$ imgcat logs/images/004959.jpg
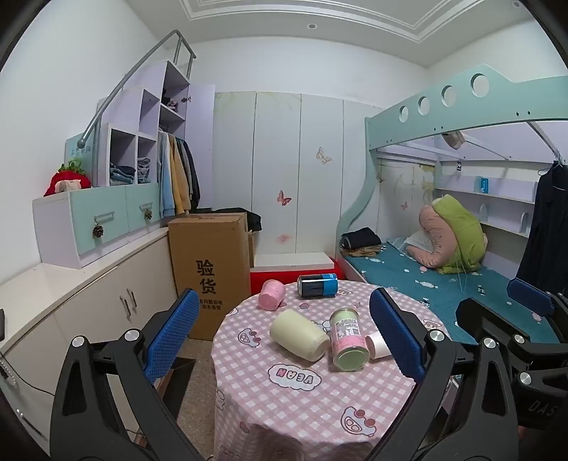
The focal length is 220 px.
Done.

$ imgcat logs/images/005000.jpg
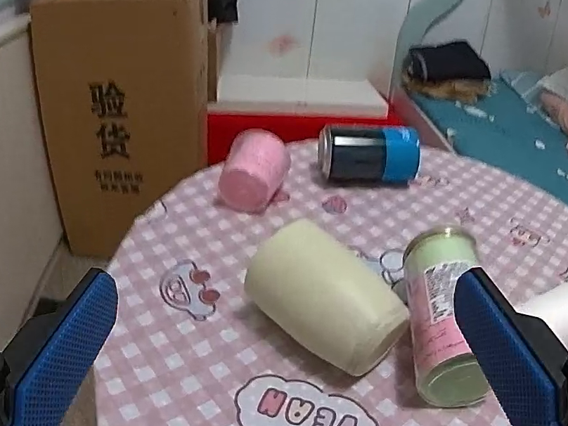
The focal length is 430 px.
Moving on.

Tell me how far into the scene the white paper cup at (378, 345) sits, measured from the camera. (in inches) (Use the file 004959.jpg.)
13.5

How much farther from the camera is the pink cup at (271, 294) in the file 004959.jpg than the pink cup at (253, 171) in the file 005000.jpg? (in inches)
4.7

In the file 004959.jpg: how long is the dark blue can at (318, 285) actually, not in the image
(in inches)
4.7

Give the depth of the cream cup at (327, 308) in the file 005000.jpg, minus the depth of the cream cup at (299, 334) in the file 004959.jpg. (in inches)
-4.1

